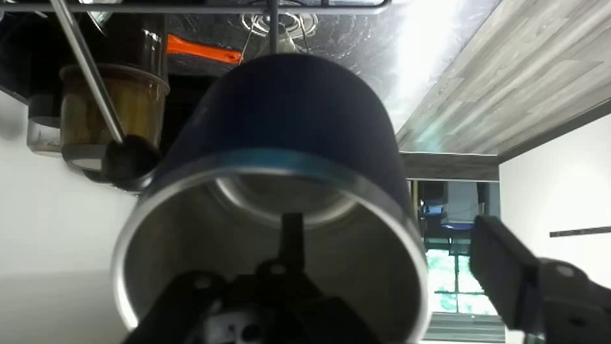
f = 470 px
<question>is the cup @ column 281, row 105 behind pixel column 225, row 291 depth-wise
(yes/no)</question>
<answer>yes</answer>
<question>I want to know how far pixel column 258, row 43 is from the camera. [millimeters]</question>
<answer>approx. 684 millimeters</answer>
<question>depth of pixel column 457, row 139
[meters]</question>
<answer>approx. 4.847 meters</answer>
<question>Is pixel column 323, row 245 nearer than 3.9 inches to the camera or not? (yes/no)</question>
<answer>no</answer>
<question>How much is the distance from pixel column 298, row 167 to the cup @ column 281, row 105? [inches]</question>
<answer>approx. 1.3 inches</answer>
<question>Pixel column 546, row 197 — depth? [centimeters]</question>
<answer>approx. 415.9 centimeters</answer>
